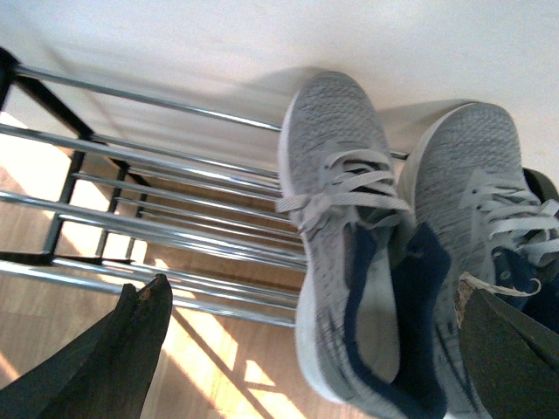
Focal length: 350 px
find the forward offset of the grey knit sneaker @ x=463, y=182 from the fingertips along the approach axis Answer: about 15.0 cm
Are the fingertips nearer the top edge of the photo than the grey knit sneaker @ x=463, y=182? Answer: no
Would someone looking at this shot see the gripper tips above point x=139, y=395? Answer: yes
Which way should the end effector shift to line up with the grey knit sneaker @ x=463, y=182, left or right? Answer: right
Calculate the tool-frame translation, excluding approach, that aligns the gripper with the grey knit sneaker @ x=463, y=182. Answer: right by 12.4 cm; down by 3.6 cm
